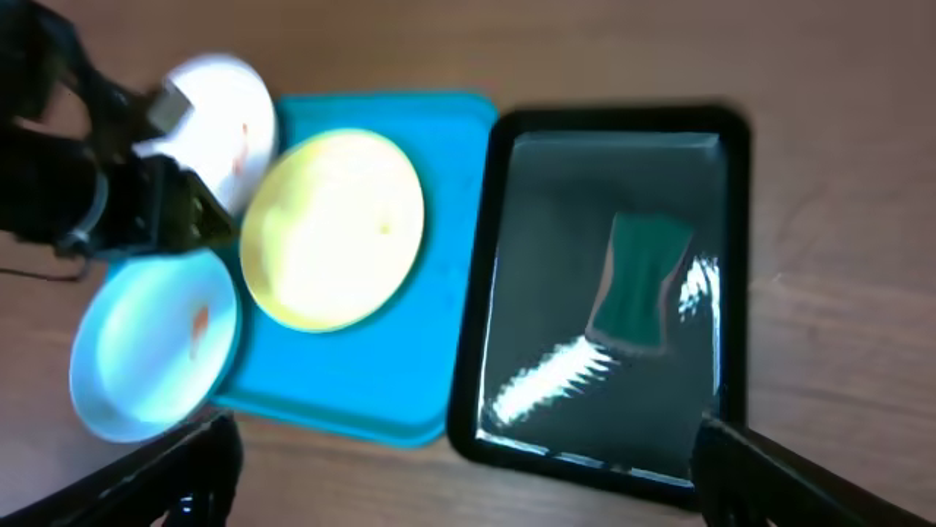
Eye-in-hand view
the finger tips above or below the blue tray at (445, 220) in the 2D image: below
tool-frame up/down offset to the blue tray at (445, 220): 7 cm down
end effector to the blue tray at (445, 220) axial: 32 cm
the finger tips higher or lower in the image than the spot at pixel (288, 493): higher
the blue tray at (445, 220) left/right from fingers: 2 cm to the left
